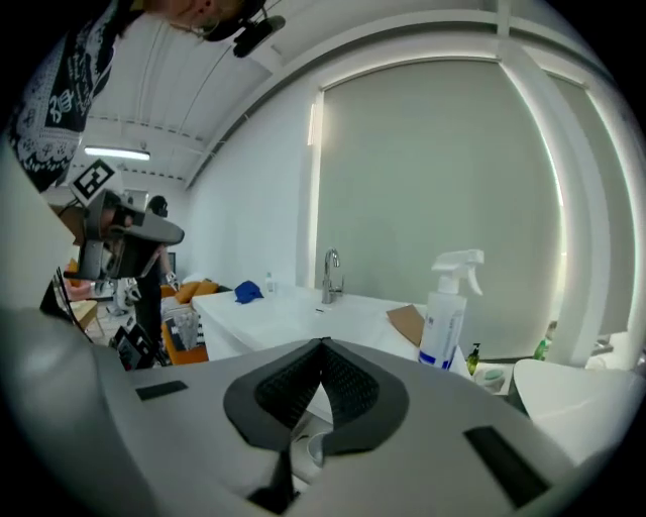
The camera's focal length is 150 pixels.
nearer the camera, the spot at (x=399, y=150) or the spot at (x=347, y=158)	spot at (x=399, y=150)
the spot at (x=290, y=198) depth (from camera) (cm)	94.4
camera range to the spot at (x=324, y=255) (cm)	100.9
